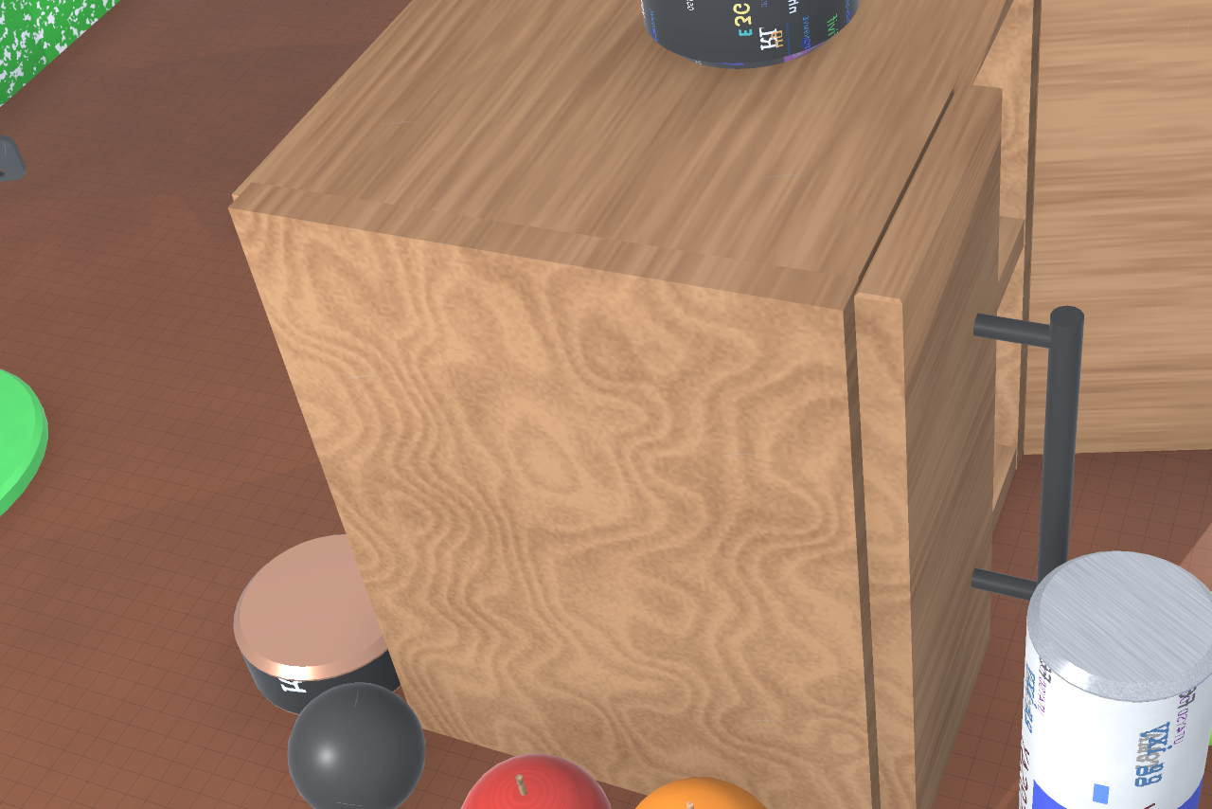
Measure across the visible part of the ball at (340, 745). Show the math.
True size ~ 5.5 cm
Edge pixels: (288, 745), (424, 745)
Size in the image = 424 - 288 = 136 px
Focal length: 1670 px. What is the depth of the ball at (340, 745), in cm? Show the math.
Depth = focal length * true size / size in the image = 1670 * 5.5 / 136 = 67.5 cm
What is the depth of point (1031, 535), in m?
0.766
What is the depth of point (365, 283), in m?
0.543
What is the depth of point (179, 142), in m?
1.119
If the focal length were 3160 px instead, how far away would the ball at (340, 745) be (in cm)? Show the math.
Depth = focal length * true size / size in the image = 3160 * 5.5 / 136 = 127.8 cm
